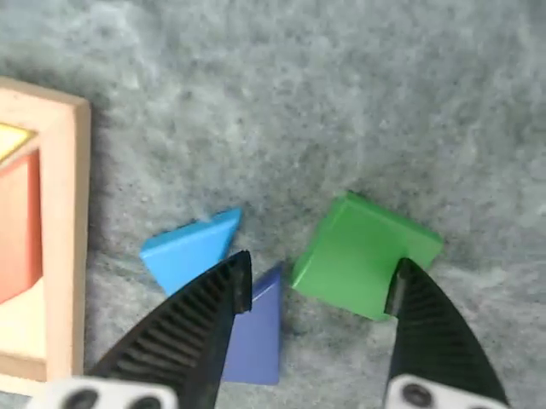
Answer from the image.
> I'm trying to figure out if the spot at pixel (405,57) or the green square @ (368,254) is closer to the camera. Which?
The spot at pixel (405,57) sits closer.
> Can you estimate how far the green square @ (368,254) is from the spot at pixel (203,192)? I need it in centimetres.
About 5.4 cm, straight-line.
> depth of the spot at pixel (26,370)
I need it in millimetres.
About 148 mm from the camera.
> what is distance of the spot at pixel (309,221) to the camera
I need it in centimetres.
11.9 cm, roughly.
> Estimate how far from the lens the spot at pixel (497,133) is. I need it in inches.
It's about 4.1 in away.
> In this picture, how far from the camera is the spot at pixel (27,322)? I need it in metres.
Roughly 0.142 m.
